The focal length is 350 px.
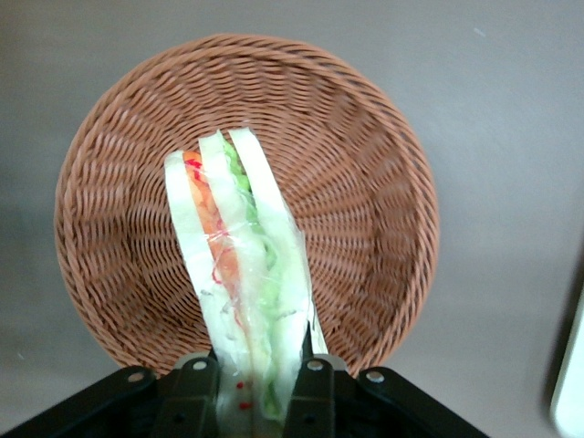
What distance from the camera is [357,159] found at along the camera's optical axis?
0.298m

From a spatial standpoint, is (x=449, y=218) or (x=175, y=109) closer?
(x=175, y=109)

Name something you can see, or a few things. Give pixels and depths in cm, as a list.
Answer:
- sandwich (244, 275): 13.7 cm

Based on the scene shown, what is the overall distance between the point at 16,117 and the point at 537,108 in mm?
456

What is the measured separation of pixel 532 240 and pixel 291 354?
0.293 m

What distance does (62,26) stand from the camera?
11.83 inches

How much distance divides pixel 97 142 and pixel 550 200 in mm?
382

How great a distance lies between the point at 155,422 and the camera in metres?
0.085

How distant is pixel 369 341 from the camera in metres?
0.287

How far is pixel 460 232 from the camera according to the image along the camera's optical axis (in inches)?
12.59

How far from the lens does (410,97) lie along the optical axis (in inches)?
11.96

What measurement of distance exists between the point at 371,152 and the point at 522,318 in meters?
0.217

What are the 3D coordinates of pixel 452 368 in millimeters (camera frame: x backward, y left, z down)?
(-339, -152, 139)

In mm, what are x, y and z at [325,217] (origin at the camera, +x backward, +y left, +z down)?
(-303, -26, -5)

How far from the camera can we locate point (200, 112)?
0.966 ft

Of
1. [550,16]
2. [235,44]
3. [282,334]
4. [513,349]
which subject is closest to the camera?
[282,334]

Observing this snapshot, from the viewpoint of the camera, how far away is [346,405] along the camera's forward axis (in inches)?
4.14

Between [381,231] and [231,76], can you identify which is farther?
[381,231]
